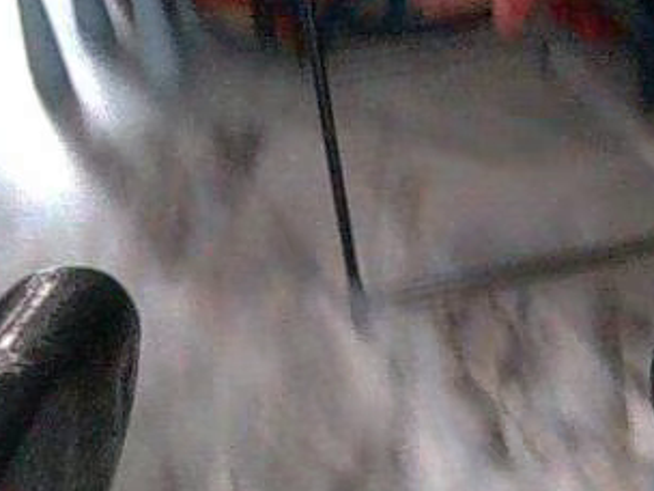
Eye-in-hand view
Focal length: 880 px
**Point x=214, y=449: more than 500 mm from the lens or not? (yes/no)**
Yes.

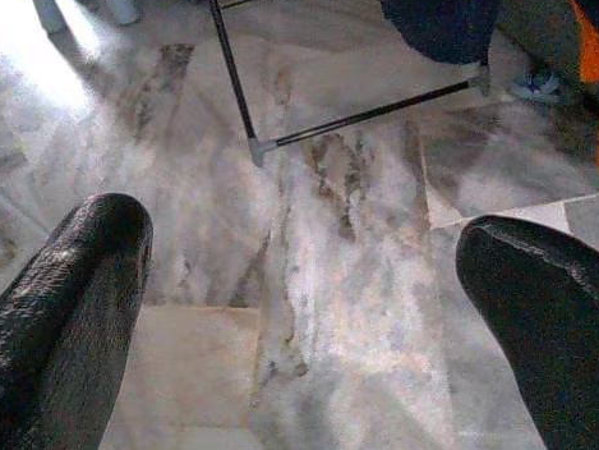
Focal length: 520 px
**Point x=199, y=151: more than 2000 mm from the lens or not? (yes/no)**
No.

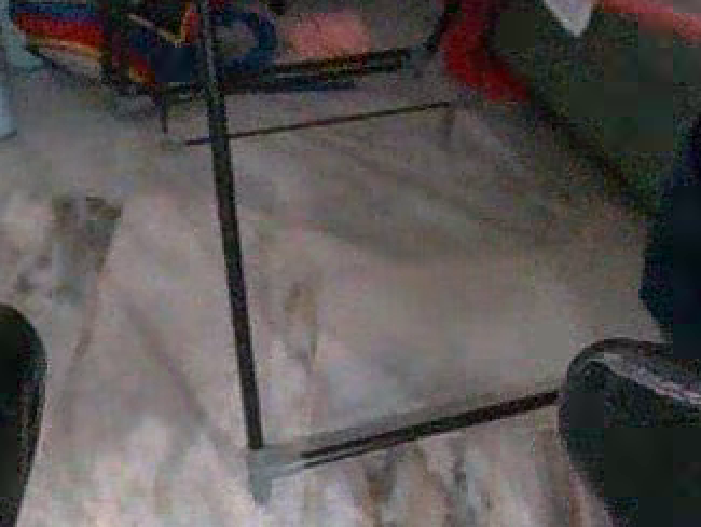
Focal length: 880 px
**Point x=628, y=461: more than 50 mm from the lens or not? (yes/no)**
Yes.

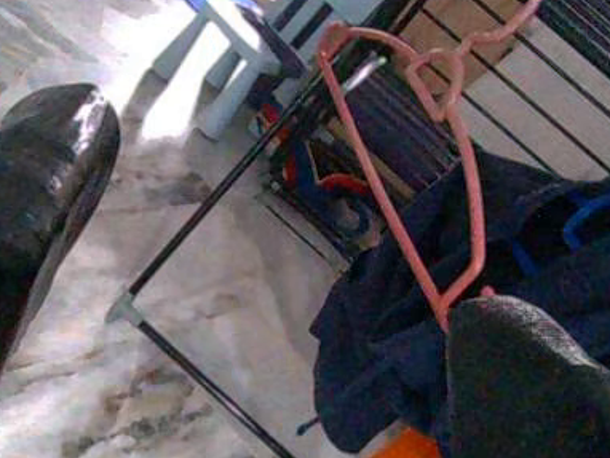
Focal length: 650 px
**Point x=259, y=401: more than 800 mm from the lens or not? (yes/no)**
Yes.

